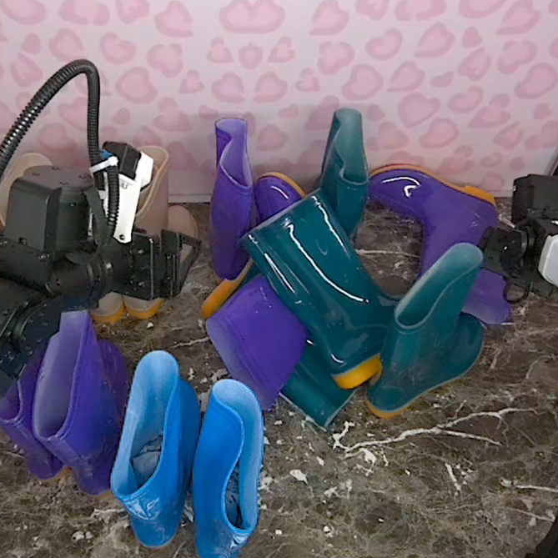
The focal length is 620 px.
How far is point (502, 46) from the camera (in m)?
1.029
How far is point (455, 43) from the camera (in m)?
1.022
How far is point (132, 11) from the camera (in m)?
0.981
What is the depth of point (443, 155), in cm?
120.0
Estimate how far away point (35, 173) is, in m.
0.511
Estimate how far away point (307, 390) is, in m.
0.948
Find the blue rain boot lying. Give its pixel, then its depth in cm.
(232, 433), 66.6 cm
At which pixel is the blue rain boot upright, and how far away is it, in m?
(150, 473), 0.616 m
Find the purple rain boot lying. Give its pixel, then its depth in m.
(240, 203), 0.907 m
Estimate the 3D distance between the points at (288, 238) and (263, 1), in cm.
37.0
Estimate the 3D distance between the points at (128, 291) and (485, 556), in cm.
60.4
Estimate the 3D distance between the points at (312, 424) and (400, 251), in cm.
39.2
